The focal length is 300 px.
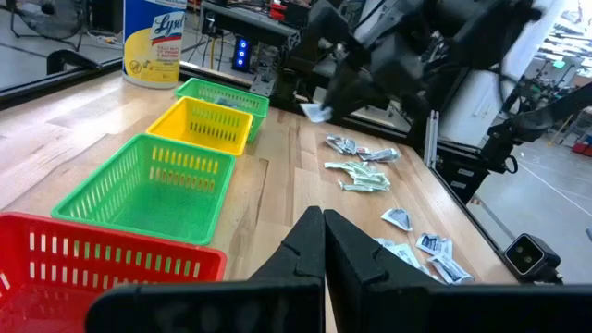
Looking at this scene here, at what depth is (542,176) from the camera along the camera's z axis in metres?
3.514

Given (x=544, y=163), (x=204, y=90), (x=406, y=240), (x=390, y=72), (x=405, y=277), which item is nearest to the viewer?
(x=405, y=277)

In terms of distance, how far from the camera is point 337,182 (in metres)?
0.507

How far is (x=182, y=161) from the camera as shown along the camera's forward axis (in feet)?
1.167

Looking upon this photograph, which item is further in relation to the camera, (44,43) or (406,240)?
(44,43)

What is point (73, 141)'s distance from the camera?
0.384 metres

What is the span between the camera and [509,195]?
2.830 m

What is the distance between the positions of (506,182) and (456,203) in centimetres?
311.0

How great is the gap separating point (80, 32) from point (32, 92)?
3492 millimetres

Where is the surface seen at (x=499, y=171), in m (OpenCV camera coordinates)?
(0.565, 0.006, 0.837)

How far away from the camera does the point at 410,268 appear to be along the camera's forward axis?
6.4cm

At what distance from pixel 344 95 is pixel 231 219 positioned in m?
0.212

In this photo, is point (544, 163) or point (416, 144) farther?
point (544, 163)

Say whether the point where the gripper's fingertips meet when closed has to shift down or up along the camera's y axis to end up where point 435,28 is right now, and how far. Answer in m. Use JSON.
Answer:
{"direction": "up", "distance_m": 0.169}

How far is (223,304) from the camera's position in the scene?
3.6 cm

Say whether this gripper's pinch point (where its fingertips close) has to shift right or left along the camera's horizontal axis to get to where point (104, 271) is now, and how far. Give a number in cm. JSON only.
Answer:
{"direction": "left", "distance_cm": 15.4}

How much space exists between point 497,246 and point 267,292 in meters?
0.549

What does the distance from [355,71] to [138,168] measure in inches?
11.07

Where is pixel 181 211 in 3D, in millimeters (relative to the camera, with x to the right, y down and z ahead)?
(-132, 47, 337)

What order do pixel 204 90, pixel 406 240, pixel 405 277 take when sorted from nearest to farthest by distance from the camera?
pixel 405 277
pixel 406 240
pixel 204 90

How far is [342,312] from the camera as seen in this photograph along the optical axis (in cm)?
7.8

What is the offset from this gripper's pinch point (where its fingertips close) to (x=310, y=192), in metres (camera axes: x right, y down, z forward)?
(0.008, 0.016, 0.347)

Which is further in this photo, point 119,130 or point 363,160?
point 363,160

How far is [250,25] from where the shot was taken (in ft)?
3.359

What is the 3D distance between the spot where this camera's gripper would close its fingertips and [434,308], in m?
0.073

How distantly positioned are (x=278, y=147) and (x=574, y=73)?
430.1cm

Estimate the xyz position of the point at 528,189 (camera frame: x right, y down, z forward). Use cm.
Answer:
(240.1, 20.5, 309.2)
